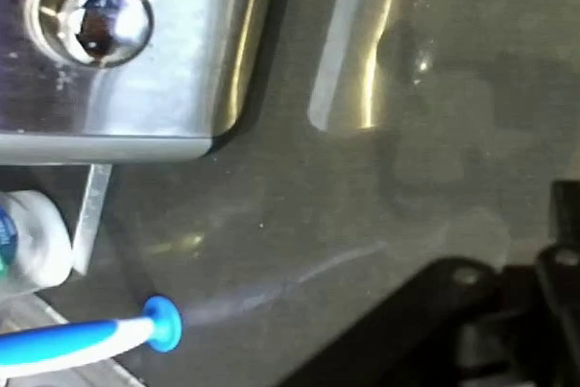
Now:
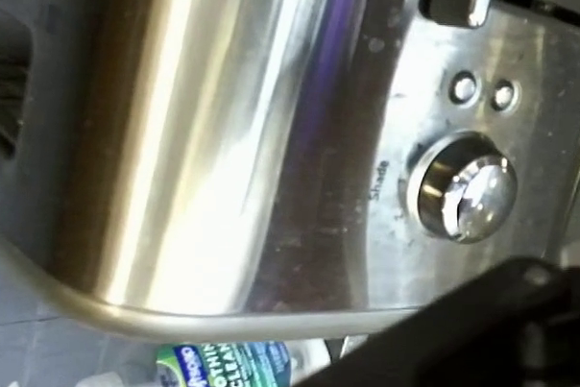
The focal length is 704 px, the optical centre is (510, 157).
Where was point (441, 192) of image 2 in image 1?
[56, 14]
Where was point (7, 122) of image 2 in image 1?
out of view
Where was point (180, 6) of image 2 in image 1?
out of view
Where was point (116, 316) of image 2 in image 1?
out of view
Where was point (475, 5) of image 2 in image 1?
out of view
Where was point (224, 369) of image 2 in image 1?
out of view
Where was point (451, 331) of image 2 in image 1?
on the gripper
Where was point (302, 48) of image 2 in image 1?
out of view
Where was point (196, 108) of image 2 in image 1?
out of view
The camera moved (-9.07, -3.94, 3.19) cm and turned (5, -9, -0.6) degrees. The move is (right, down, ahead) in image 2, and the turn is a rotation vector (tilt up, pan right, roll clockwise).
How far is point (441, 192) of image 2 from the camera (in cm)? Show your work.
Same point in image 1: (56, 14)
Lens distortion: small
Corrected for the turn = (56, 14) rotated by (-5, 9, 0.6) degrees = (205, 82)
Disparity in x = 205 - 441 = -236 px
Pixels from centre = 205 - 510 = -305 px
Depth = (focal length × move right - pixels from centre × move ahead) / disparity = (704 × (-9.07) - (-305) × 3.19) / (-236) = (-6385.28 - (-972.95)) / (-236) = -5412.33 / (-236) = 22.9 cm
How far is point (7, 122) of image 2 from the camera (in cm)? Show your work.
Same point in image 1: out of view, so can't triangulate
Estimated depth ≈ 24.1 cm
